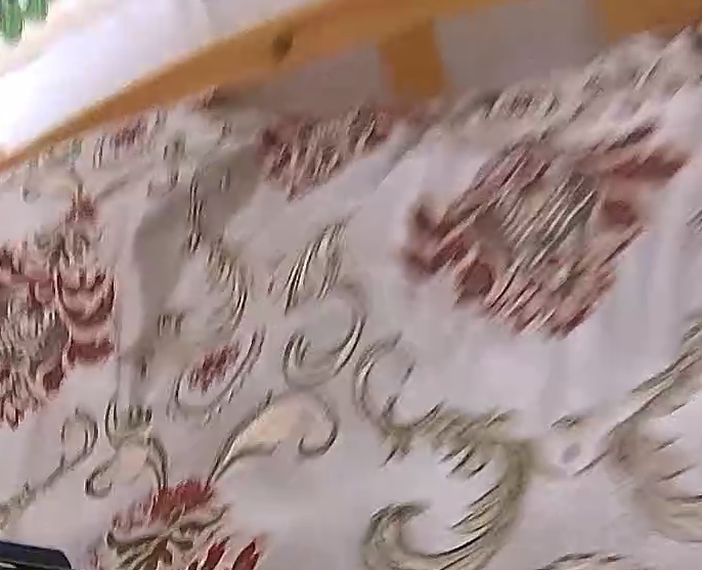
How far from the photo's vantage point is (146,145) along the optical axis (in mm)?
619

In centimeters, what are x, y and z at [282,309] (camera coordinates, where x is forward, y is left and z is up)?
(49.3, 4.4, -1.5)

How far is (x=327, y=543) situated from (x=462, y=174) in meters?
0.285

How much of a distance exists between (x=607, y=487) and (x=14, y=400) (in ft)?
1.330

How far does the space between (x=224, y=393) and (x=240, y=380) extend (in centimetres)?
1.1

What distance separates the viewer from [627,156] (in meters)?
0.392

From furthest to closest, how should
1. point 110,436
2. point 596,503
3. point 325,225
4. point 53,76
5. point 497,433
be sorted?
1. point 53,76
2. point 325,225
3. point 110,436
4. point 497,433
5. point 596,503

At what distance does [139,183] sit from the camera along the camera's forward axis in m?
0.584

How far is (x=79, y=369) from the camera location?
49.4cm

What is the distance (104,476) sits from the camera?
0.407m

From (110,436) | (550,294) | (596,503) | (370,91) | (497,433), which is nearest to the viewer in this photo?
(596,503)

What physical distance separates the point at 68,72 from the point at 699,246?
73.3 centimetres

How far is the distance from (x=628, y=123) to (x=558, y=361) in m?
0.214

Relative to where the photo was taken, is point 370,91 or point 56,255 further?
point 370,91

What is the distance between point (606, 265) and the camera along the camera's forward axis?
358 mm

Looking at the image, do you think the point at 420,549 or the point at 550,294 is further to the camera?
the point at 550,294

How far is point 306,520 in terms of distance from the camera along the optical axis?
299 millimetres

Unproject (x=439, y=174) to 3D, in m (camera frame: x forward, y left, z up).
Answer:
(0.496, -0.055, 0.072)

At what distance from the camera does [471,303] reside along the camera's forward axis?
0.389m

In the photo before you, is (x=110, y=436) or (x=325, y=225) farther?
(x=325, y=225)

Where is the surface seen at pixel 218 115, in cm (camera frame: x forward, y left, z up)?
(66.1, 12.0, 15.1)

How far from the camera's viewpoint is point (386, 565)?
249mm

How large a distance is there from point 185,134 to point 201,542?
38.8 centimetres
